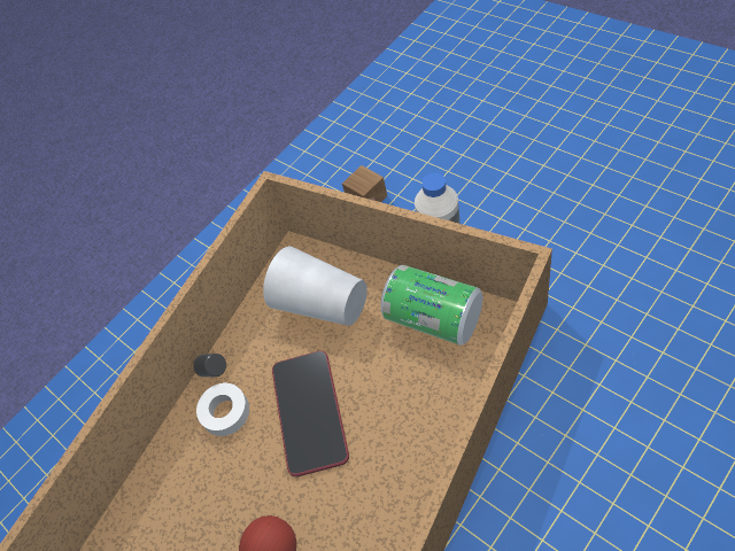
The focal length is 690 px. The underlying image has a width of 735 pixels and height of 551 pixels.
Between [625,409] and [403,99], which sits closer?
[625,409]

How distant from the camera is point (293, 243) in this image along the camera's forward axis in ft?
3.342

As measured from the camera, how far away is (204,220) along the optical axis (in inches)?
92.81

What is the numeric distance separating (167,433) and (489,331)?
434 mm

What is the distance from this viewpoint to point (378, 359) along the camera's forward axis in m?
0.887

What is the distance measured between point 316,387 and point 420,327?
0.498 feet

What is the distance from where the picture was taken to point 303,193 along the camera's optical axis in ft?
3.038

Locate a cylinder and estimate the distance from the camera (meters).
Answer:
(209,365), 0.875 meters

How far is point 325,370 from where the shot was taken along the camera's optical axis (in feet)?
2.893

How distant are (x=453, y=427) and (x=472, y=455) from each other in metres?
0.091

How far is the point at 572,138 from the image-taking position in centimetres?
104.8

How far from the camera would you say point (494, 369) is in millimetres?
728

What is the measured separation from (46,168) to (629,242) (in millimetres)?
2399

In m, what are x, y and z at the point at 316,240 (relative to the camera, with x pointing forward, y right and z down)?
(1.015, -0.076, -0.052)

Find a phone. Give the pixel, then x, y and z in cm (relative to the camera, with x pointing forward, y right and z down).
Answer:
(309, 414), at (85.0, -7.2, 17.3)

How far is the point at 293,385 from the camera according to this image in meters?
0.877

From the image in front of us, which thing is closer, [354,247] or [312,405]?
[312,405]

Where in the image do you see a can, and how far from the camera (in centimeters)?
(431, 304), 84.0 centimeters

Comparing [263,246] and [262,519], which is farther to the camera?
[263,246]

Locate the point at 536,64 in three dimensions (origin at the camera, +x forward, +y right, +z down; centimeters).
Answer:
(115.0, 27.6, -34.5)
